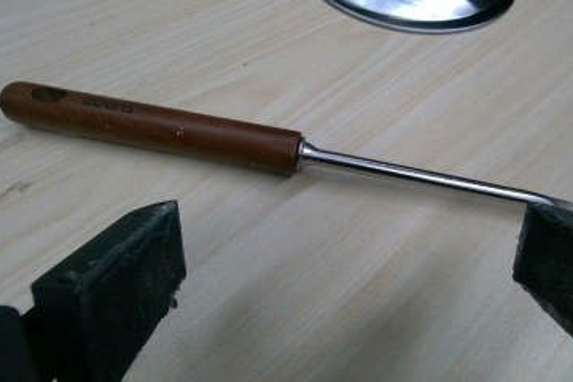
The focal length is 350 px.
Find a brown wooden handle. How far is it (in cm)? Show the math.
Location: (69, 112)
Endpoints: (146, 146), (153, 105)
Size in the image = √((153 − 146)² + (146 − 105)²) = 42 px
Physical size ≈ 1.7 cm
Depth = focal length × physical size ÷ size in the image = 350 × 1.7 ÷ 42 = 14.2 cm
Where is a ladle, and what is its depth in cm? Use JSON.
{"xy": [120, 121], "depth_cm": 13.8}
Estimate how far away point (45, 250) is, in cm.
12.6
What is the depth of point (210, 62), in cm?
18.0
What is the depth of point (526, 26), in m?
0.211
